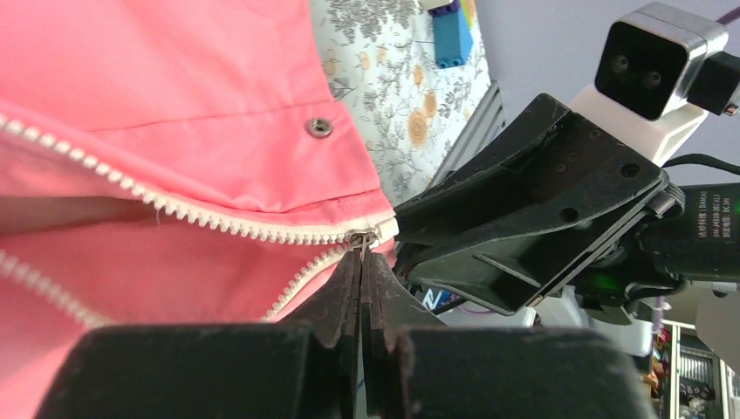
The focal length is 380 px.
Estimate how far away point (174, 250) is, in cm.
15.9
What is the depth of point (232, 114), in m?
0.167
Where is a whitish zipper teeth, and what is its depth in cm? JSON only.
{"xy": [17, 271], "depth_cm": 13.0}
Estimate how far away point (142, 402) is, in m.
0.029
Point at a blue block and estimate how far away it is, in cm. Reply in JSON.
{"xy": [453, 38], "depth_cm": 41.0}
